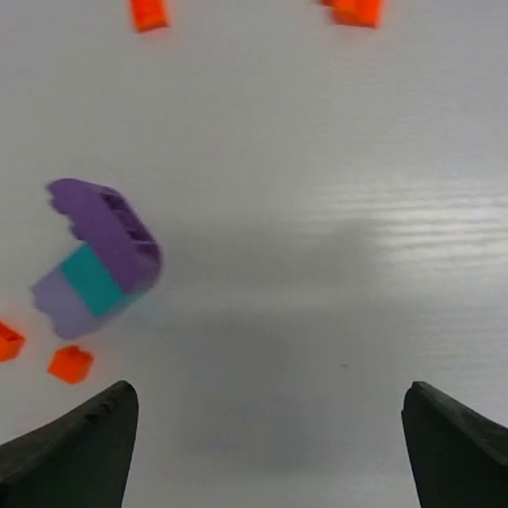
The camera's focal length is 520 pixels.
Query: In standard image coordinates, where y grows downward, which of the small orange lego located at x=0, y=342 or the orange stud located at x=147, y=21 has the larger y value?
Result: the small orange lego
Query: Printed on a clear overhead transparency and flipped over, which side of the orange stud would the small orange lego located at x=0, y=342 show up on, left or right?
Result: right
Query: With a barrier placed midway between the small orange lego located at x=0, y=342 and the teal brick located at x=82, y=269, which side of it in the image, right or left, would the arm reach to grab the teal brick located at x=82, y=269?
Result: right
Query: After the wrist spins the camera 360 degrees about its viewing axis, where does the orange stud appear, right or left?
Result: left
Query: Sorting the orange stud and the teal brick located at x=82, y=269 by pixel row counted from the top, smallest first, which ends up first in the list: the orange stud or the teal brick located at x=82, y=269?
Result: the orange stud
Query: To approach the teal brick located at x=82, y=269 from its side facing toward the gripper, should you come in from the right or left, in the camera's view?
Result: right
